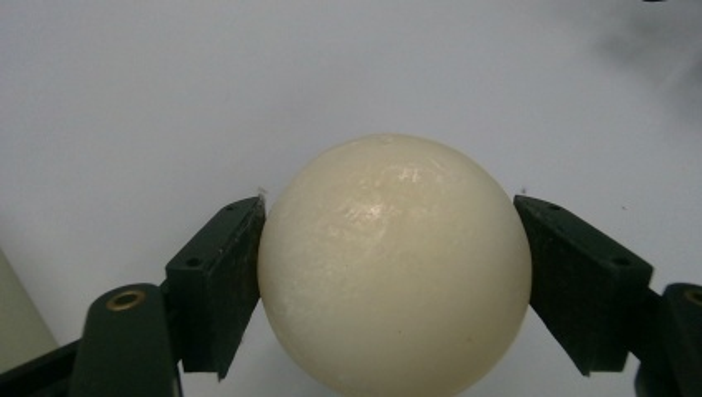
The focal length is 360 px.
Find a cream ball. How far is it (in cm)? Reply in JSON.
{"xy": [396, 258], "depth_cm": 7.3}
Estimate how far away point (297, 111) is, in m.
0.21
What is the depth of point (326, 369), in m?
0.07
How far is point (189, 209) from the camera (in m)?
0.18
